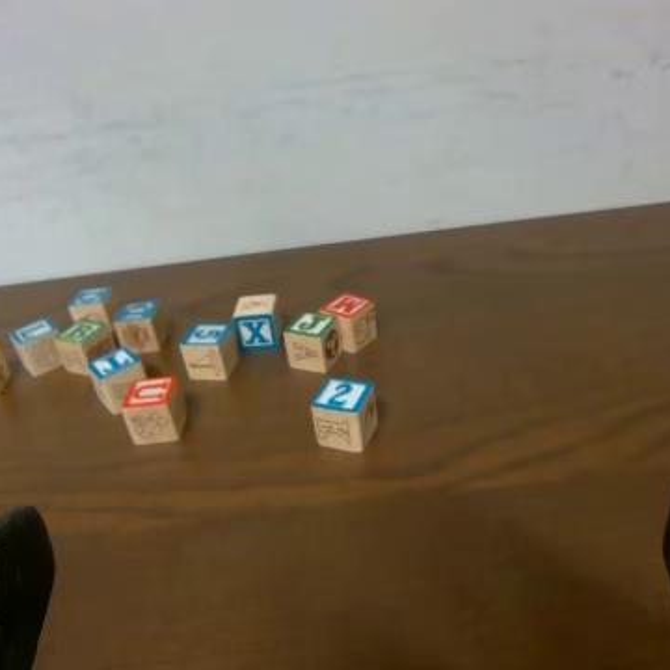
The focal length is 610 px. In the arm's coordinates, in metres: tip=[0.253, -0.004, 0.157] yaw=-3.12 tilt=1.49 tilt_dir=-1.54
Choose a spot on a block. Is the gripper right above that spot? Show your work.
Block: pixel (343, 402)
Going straight down, the gripper lands: below the image
Error right in the image ≈ -0.016 m
Error up in the image ≈ 0.215 m
Image right, in the arm's axes = (cos(yaw), sin(yaw)) = (cos(-3.12), sin(-3.12)) = (-1.000, -0.022)
Image up, in the arm's axes = (-sin(yaw), cos(yaw)) = (0.022, -1.000)
Move = error right × image right + error up × image up = -0.016 × (-1.000, -0.022) + 0.215 × (0.022, -1.000) = (0.021, -0.215) m
New position = tip + move = (0.253, -0.004) + (0.021, -0.215) = (0.274, -0.219) m
Distance to move = √(0.021² + (-0.215)²) = 0.216 m
Lined up (within 0.02 m)? 0.216 ≥ 0.02, so no
